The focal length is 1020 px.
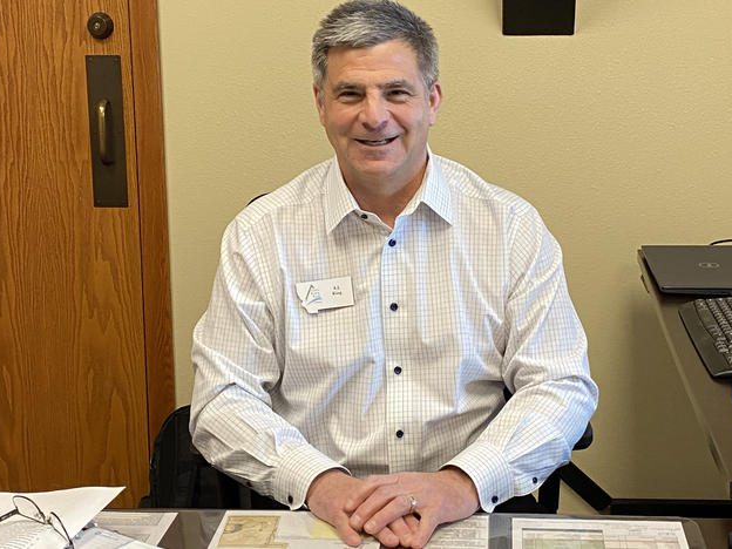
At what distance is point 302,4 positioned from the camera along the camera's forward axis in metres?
2.44

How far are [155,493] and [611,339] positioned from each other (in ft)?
3.97

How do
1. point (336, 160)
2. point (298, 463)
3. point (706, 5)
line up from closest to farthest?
1. point (298, 463)
2. point (336, 160)
3. point (706, 5)

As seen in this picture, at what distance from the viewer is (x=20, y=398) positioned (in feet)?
8.95

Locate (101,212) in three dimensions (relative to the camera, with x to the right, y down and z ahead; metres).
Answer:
(-0.67, -0.16, 2.61)

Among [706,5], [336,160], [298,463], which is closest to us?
[298,463]

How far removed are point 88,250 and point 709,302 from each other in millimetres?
1527

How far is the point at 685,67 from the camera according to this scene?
7.84 feet

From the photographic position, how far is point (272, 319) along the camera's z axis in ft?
5.96

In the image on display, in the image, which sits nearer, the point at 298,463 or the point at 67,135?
the point at 298,463

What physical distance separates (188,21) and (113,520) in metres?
1.48

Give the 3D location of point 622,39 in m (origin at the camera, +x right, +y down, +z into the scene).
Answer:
(0.60, -0.55, 2.38)

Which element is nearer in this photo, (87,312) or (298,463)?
(298,463)

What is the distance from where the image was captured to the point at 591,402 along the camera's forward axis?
69.1 inches

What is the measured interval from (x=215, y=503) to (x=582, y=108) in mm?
1245

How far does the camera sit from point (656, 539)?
124cm

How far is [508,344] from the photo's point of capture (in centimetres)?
181

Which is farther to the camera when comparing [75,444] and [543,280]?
[75,444]

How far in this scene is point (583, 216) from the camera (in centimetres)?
250

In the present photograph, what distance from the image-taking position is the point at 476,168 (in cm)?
250

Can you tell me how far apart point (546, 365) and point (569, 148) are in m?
0.88

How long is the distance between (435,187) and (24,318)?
1.35 m

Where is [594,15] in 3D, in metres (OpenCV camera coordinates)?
(0.53, -0.60, 2.38)
